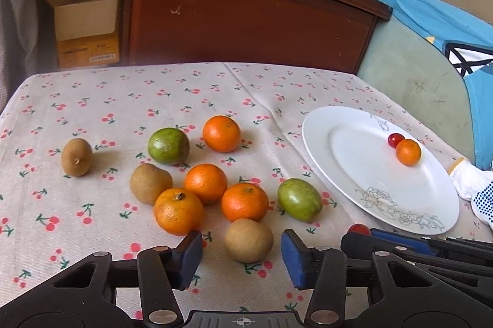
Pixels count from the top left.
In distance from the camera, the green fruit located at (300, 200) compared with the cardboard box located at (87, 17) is closer.
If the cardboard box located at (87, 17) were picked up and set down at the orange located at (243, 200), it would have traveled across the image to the right.
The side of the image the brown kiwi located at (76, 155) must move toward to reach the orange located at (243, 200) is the right.
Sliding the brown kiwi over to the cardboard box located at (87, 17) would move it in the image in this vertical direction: up.
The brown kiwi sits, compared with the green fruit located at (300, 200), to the left in the photo.
